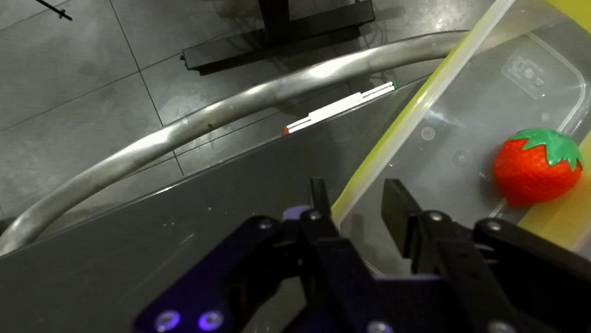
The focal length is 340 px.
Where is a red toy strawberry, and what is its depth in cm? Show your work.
Position in the image: (536, 174)
Endpoints: (528, 129), (545, 202)
Span in pixels = √((545 - 528)² + (202 - 129)²) = 75 px
Actual span ≈ 4.5 cm
Depth = focal length × actual span / span in pixels = 340 × 4.5 / 75 = 20.4 cm
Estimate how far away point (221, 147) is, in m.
1.028
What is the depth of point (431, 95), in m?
0.215
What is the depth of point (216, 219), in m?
0.235
